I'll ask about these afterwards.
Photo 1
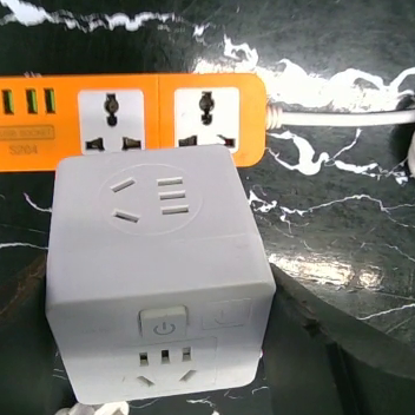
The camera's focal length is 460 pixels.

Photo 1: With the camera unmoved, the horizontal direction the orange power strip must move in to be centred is right.
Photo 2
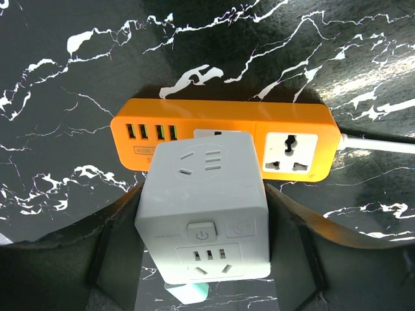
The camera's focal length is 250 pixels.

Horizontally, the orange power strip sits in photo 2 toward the left.
